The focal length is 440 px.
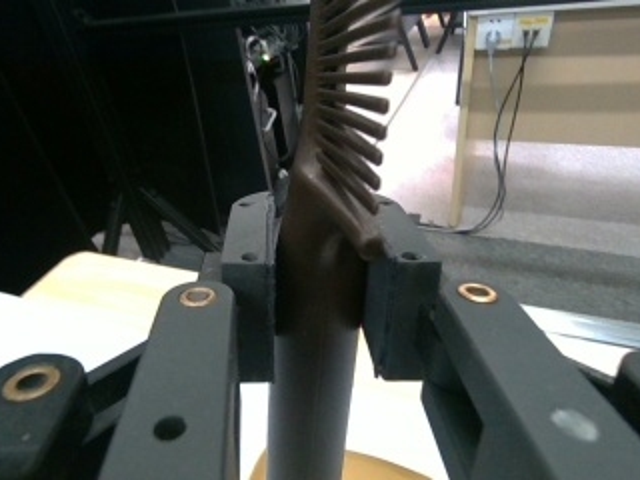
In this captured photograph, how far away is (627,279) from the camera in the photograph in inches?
51.47

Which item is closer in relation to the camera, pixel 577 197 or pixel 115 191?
pixel 115 191

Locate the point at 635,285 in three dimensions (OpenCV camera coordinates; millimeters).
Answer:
(874, 126, 1288)

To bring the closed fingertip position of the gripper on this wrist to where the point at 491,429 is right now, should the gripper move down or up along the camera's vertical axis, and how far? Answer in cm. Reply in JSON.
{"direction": "down", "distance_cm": 1.8}

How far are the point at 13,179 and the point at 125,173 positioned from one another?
313mm

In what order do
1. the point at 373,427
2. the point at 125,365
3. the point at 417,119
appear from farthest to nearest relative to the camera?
the point at 417,119, the point at 373,427, the point at 125,365

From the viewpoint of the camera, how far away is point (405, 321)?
0.08 m

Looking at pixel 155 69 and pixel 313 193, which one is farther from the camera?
pixel 155 69

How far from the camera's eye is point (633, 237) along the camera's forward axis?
1.44m

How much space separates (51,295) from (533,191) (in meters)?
1.68

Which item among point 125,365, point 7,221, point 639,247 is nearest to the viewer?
point 125,365

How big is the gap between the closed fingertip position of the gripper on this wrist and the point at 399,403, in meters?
0.23

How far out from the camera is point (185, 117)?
1182 mm

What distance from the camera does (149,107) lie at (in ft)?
3.89

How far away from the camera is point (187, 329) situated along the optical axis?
0.208 ft

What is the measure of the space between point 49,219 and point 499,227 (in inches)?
56.62

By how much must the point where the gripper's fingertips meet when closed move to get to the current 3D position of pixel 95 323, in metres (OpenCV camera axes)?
(-0.212, 0.072, 0.280)

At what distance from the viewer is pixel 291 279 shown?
0.09 metres

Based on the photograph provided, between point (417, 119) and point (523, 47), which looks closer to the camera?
point (523, 47)

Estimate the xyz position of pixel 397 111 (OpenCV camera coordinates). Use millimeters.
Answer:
(424, -722, 2476)

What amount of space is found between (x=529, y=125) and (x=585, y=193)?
1.830 feet

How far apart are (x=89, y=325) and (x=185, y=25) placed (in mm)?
809

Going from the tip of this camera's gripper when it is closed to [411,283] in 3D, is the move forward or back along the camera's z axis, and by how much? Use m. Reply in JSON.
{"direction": "back", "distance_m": 0.034}

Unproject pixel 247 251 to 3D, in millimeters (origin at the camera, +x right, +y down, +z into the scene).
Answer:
(-14, 2, 81)

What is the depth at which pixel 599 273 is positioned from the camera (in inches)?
52.57

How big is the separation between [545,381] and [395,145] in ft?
7.13

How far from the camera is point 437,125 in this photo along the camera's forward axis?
2.27 m
